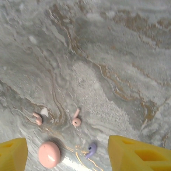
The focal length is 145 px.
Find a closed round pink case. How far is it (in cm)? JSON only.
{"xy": [49, 154], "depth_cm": 27.6}
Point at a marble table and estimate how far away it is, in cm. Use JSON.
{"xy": [113, 55], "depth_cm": 25.6}
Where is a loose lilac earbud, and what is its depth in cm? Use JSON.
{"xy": [91, 149], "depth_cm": 24.7}
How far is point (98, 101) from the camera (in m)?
0.260
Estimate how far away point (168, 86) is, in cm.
21.1
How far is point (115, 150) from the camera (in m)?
0.080
